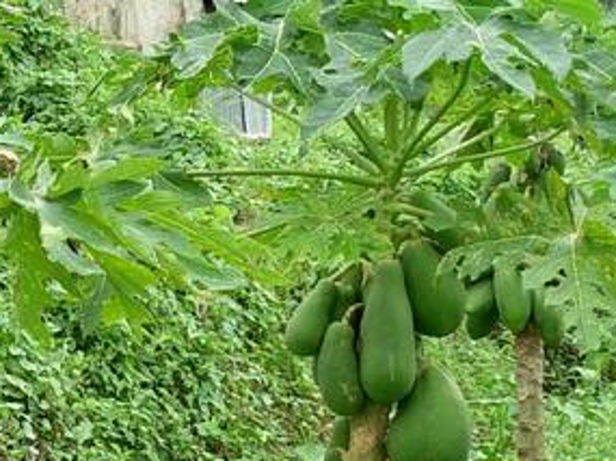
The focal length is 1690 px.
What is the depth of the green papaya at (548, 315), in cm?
624.6
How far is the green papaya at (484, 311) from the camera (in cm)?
583.6
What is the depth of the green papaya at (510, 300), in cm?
556.6
